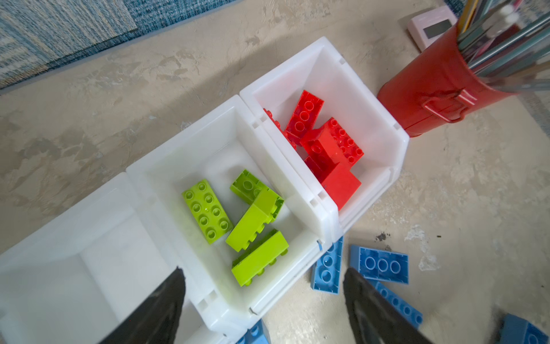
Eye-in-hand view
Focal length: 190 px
<question>If the image were displayed upside down on a monitor, which of the lime green lego near (x=262, y=254) or the lime green studded plastic brick near (x=201, y=199) would a viewer see further up the screen?</question>
<answer>the lime green lego</answer>
<question>To touch the blue brick near (x=381, y=265) and then the lime green studded plastic brick near (x=201, y=199), should the gripper travel to the left or right?</question>
<answer>left</answer>
<question>Going by the picture, should the blue brick near (x=381, y=265) be shifted left or right to make it more off-centre?</question>
<answer>right</answer>
